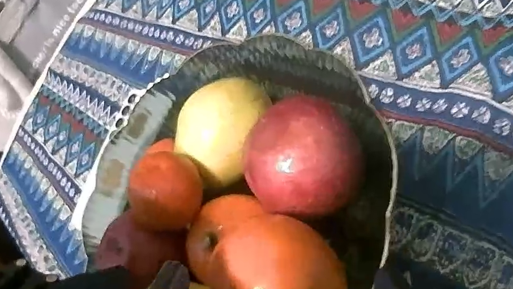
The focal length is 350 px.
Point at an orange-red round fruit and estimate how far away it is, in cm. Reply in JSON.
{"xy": [166, 185], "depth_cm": 18.8}
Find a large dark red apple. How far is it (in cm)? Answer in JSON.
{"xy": [304, 164], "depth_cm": 16.2}
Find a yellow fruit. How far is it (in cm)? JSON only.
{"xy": [216, 120], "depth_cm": 21.1}
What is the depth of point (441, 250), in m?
0.169
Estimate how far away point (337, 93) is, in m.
0.198
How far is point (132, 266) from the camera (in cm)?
20.2
